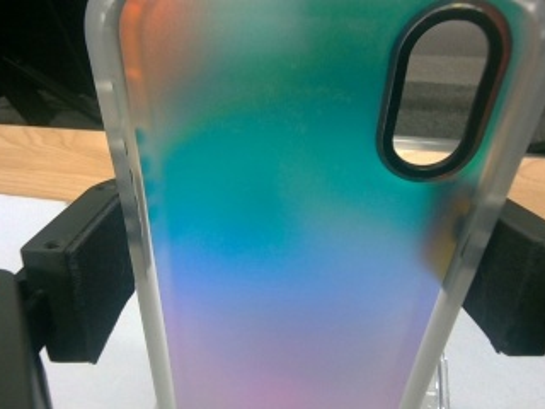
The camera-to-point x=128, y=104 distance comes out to 7.0 cm.
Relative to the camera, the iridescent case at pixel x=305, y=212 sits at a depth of 8.1 cm.
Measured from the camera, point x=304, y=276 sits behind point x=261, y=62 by 2.2 cm.
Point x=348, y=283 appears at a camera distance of 8.9 cm.
